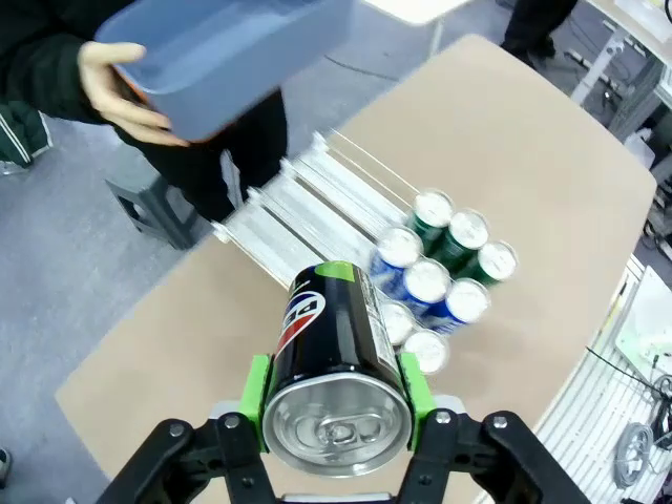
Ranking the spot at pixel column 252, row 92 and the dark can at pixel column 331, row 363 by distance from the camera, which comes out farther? The spot at pixel column 252, row 92.
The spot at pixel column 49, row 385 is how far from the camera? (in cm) About 129.0 cm.
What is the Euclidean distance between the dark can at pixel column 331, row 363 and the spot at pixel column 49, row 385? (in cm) About 184.8 cm.
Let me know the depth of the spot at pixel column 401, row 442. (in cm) About 11.1 cm.
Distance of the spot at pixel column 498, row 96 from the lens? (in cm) About 70.9 cm.
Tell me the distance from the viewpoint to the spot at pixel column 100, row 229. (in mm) About 1554 mm.
